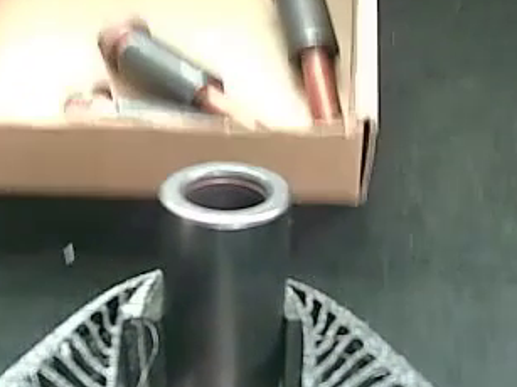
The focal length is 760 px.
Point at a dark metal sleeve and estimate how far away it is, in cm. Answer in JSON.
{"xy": [221, 280], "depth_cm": 11.0}
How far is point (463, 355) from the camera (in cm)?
22.0
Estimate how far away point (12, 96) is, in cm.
27.8
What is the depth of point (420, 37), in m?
0.293
